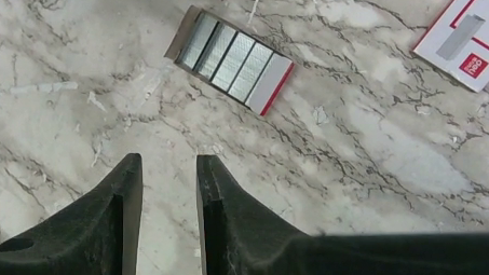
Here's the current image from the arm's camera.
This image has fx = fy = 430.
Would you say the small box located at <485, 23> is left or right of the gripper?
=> right
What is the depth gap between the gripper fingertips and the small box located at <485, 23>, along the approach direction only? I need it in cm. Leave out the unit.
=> 8.7
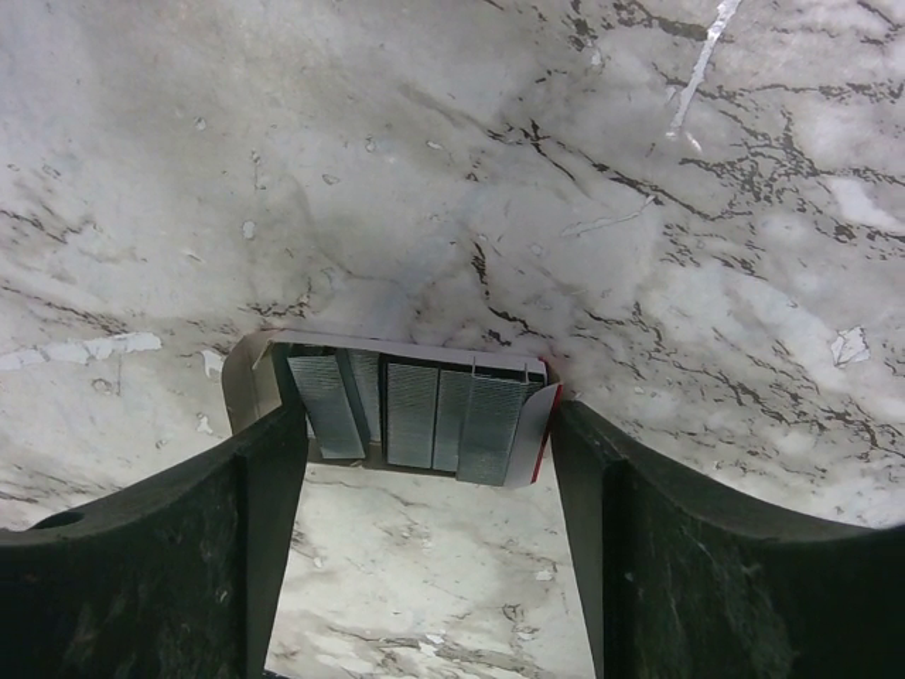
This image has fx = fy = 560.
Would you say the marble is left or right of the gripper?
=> right
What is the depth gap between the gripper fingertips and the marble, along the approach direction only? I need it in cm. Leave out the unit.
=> 1.3
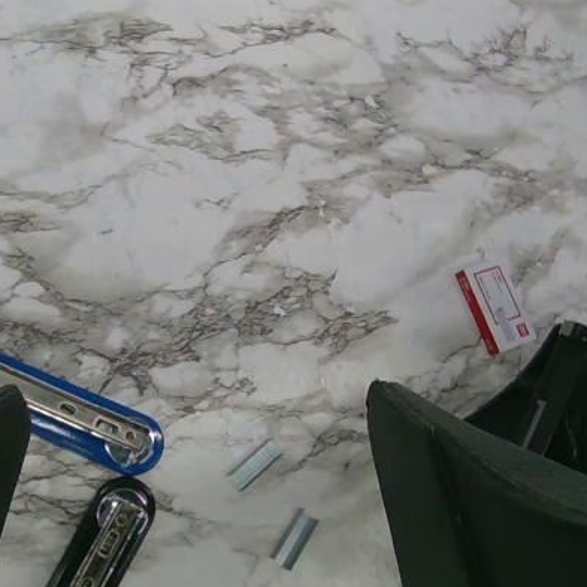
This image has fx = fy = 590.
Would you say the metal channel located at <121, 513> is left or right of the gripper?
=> left
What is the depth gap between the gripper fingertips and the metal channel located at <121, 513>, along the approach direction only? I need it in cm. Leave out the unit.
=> 4.7
